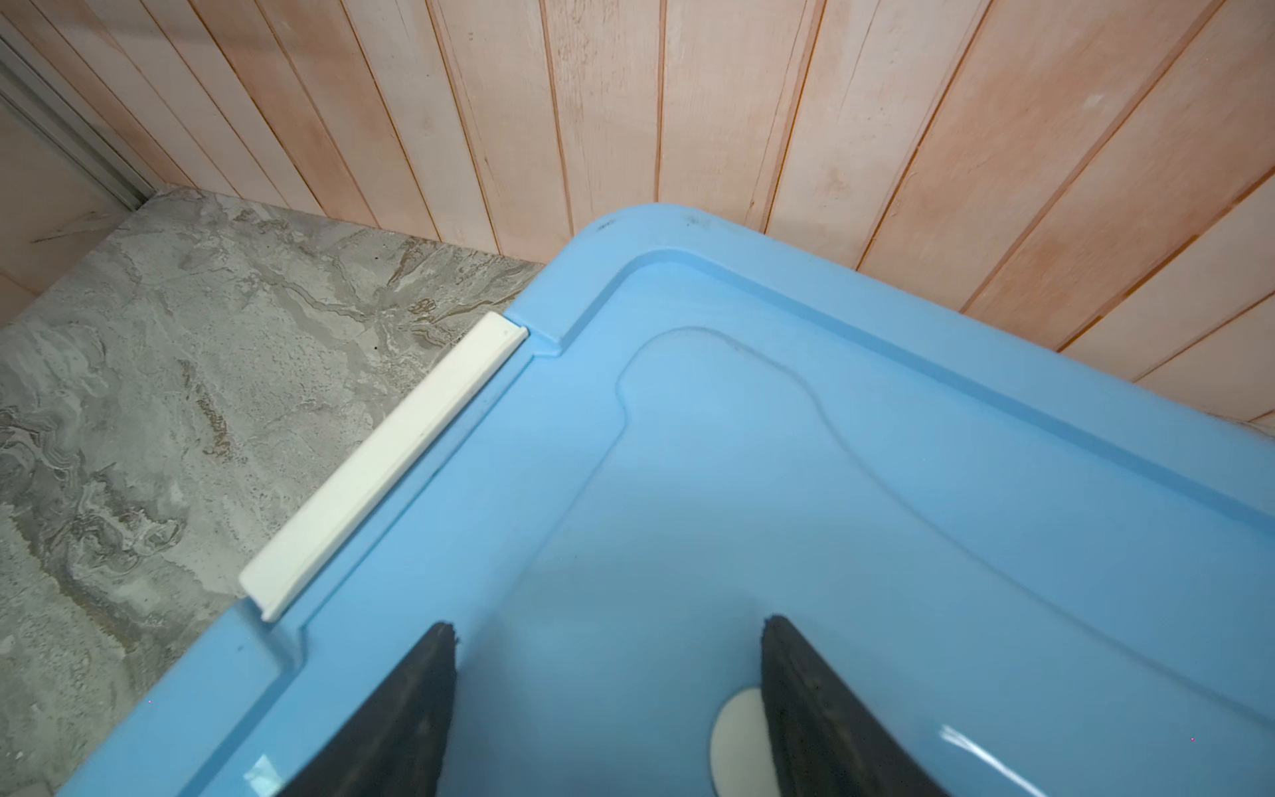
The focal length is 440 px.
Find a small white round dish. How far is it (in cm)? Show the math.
Pixel: (734, 741)
Endpoints: (709, 752), (769, 741)
Size in pixels = √((769 - 709)² + (752 - 741)²) = 61 px
True size ≈ 1.2 cm
Depth = focal length · true size / size in pixels = 440 · 1.2 / 61 = 8.7 cm
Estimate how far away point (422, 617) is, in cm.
10.5
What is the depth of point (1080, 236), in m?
0.240
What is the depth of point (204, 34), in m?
0.335
